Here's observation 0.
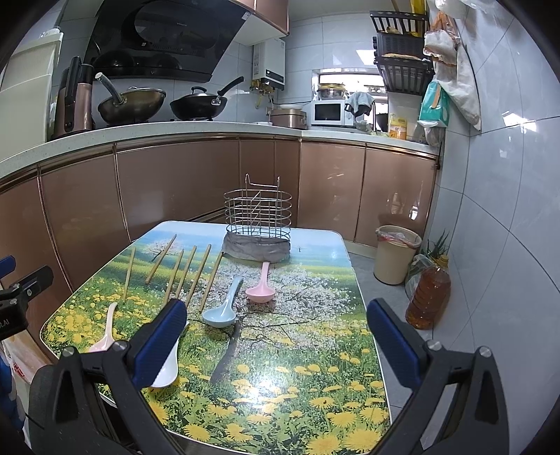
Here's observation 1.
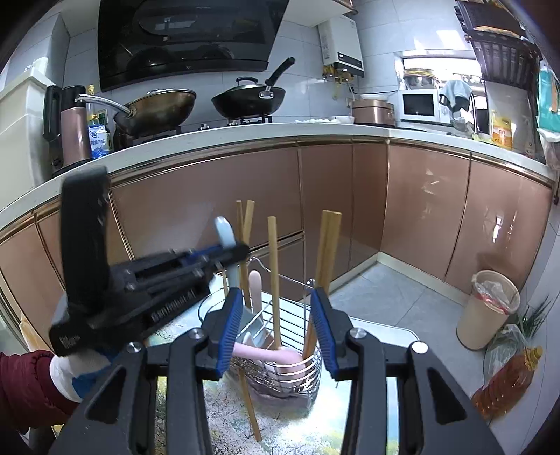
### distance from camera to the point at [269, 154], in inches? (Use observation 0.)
about 43.7 inches

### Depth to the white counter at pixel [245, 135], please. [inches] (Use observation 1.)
about 20.8 inches

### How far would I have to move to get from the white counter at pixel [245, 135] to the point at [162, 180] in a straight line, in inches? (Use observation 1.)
about 9.7 inches

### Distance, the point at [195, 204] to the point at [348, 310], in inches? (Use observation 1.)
about 32.2 inches

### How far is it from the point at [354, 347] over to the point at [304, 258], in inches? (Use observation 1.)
about 29.9 inches

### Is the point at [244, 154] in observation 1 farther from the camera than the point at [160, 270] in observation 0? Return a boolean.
true

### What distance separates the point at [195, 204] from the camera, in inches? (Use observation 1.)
about 21.0 inches

